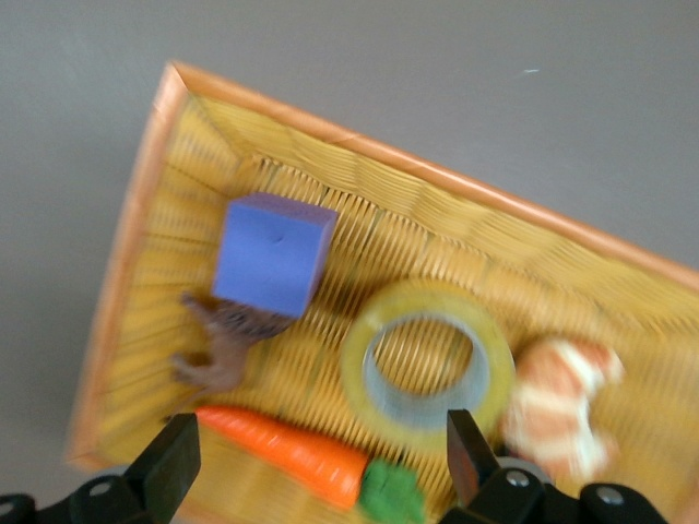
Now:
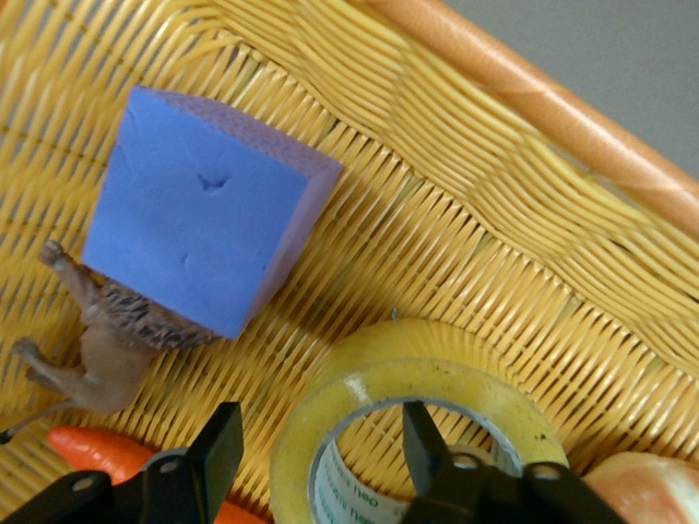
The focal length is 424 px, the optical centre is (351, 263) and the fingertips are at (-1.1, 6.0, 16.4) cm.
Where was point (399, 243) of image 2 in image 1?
[380, 249]
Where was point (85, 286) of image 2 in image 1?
[207, 313]
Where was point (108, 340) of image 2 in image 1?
[225, 341]
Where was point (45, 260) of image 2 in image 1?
[182, 302]
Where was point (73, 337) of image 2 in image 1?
[198, 349]
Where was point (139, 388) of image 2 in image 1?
[243, 370]
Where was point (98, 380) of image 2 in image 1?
[222, 368]
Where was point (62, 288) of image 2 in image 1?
[188, 320]
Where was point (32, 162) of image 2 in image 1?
[171, 250]
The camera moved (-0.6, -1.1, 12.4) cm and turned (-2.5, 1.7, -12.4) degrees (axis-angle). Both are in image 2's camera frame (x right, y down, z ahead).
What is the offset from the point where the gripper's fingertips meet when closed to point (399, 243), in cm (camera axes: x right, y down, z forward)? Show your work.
In image 1: (380, 249)
Lens distortion: small
With the camera's turn undone = (380, 249) rotated by (2.5, -1.7, 12.4) degrees = (372, 236)
Shift in x = 372 − 399 = -27 px
Pixels from centre = 372 − 351 = 21 px
Depth = (focal length × move right − pixels from centre × move ahead) / shift = (424 × (-0.6) − 21 × 12.4) / (-27) = (-254.4 − 260.4) / (-27) = -514.8 / (-27) = 19.1 cm
Right of the camera = (x − centre x) × depth / focal length = (399 − 351) × 19.1 / 424 = 2.2 cm
Down from the camera = (y − centre y) × depth / focal length = (243 − 263) × 19.1 / 424 = -0.9 cm
From the fingertips = (right, down, depth) − fingertips = (2.2, -0.9, 19.1) − (-1.1, 6.0, 16.4) = (3.3, -6.9, 2.7) cm
Between the fingers? no
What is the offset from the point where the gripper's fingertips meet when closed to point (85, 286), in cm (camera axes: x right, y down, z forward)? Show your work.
In image 1: (207, 313)
Lens distortion: small
With the camera's turn undone = (207, 313) rotated by (2.5, -1.7, 12.4) degrees = (188, 261)
Shift in x = 188 − 85 = 103 px
Pixels from centre = 188 − 351 = -163 px
Depth = (focal length × move right − pixels from centre × move ahead) / shift = (424 × (-0.6) − (-163) × 12.4) / 103 = (-254.4 − (-2021.2)) / 103 = 1766.8 / 103 = 17.2 cm
Right of the camera = (x − centre x) × depth / focal length = (85 − 351) × 17.2 / 424 = -10.8 cm
Down from the camera = (y − centre y) × depth / focal length = (286 − 263) × 17.2 / 424 = 0.9 cm
From the fingertips = (right, down, depth) − fingertips = (-10.8, 0.9, 17.2) − (-1.1, 6.0, 16.4) = (-9.7, -5.1, 0.8) cm
Between the fingers? no
